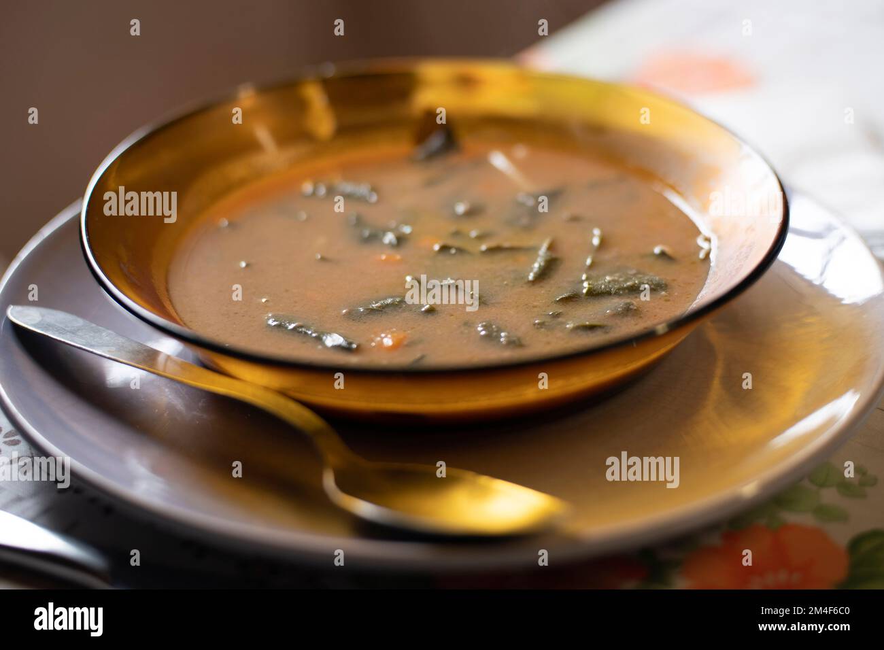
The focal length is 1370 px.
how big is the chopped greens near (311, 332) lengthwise Roughly 0.026 m.
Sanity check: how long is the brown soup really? Roughly 0.165 m.
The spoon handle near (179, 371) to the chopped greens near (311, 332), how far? Roughly 0.040 m.
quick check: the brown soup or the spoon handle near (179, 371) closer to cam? The spoon handle.
